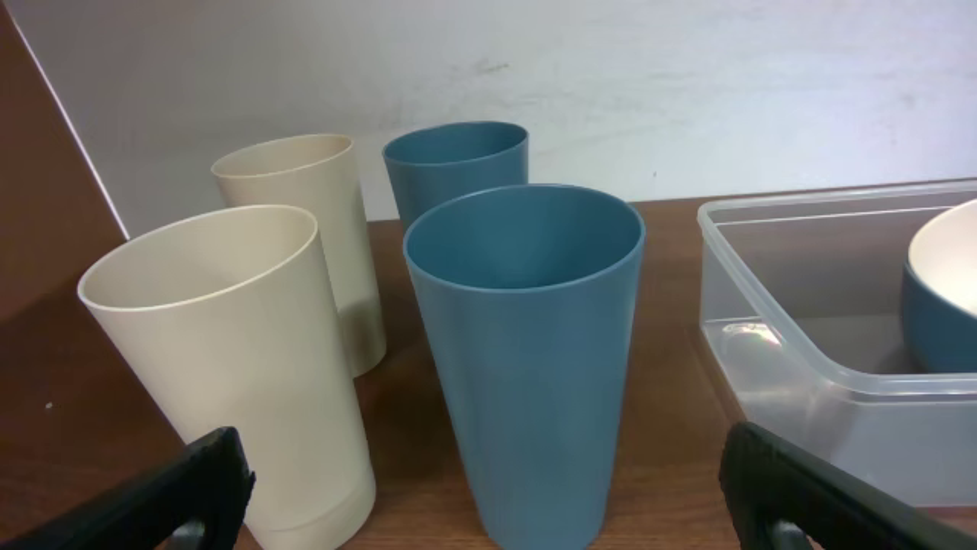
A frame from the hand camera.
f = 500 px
To land on the container at [802, 251], should the tall blue plastic cup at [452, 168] move up or down on screen? -> down
Is the container at [802, 251] offset to the right relative to the end effector? Answer yes or no. -> yes
If the tall blue plastic cup stays put, which way does the bowl at [941, 265] go to reach it, right or left? -> left
Taking the bowl at [941, 265] as the starting point, is the tall blue plastic cup up or down in the frame? -> up
